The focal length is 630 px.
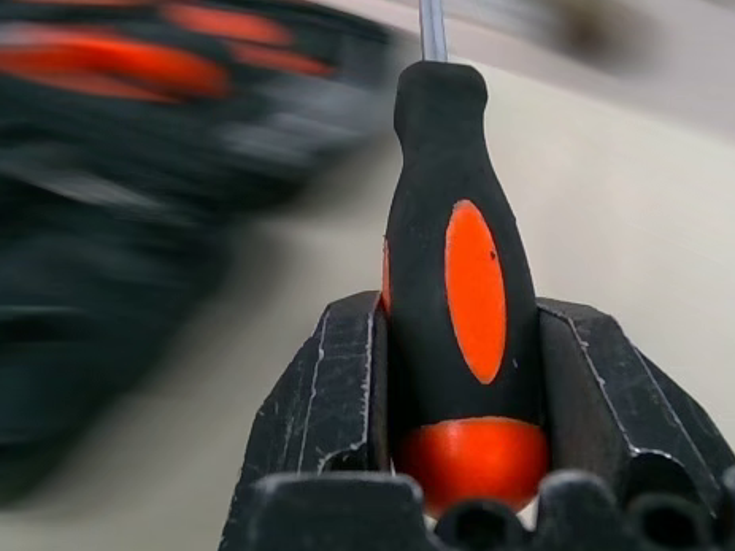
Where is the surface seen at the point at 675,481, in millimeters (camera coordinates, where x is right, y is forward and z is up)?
(30, 60, -20)

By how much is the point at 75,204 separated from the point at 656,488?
23.8 cm

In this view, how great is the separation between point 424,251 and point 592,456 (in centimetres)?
3.8

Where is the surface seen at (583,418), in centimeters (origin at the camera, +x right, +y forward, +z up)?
(2.6, 7.3, -1.7)

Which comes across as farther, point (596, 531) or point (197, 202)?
point (197, 202)

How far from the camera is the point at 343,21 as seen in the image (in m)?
0.331

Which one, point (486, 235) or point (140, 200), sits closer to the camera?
point (486, 235)

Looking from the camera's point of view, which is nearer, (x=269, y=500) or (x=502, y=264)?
(x=269, y=500)

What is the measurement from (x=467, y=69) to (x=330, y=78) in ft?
0.630

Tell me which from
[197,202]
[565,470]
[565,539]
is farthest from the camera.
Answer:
[197,202]

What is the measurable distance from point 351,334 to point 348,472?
2.3 centimetres

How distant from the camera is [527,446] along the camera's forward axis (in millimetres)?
81

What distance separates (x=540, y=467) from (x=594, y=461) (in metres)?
0.013

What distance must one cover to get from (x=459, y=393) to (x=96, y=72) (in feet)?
0.890

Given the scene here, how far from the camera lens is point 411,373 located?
86 mm

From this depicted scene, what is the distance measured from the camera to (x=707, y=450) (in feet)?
0.201

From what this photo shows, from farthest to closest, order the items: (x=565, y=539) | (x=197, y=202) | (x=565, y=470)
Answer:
(x=197, y=202)
(x=565, y=470)
(x=565, y=539)

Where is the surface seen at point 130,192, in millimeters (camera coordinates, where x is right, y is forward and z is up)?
(-89, 248, 31)

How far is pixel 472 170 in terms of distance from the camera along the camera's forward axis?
103 millimetres

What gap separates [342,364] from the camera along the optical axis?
0.075 metres

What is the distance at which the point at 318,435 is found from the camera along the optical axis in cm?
6.4

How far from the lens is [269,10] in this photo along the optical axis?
332 mm

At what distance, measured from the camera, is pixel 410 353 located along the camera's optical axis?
8.8 cm
